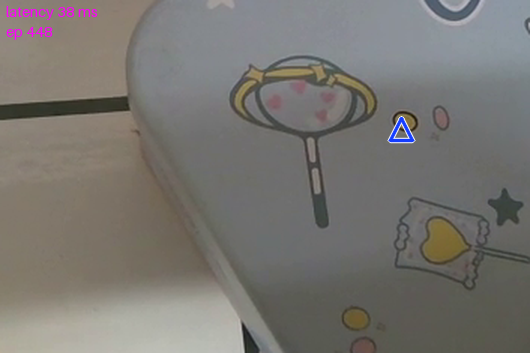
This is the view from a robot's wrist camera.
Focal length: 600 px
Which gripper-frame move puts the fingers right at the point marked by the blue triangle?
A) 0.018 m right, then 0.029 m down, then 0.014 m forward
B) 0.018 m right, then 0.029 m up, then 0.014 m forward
B
